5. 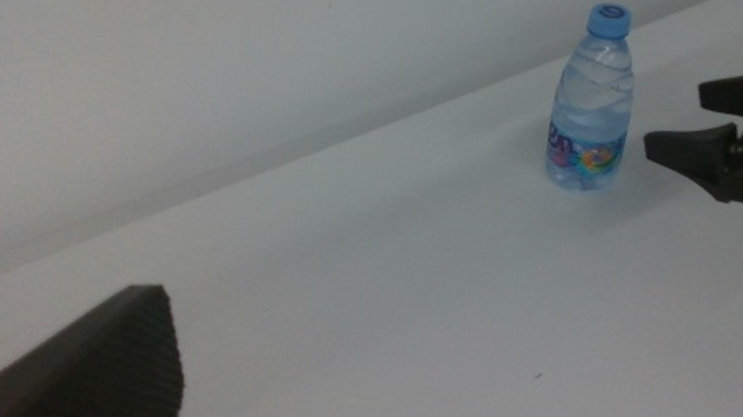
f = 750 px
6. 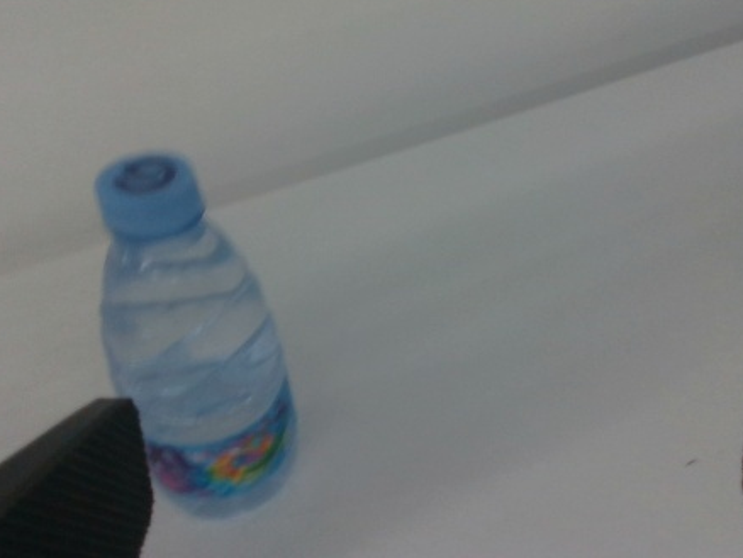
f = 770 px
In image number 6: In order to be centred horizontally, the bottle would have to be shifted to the right.
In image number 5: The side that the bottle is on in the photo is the right.
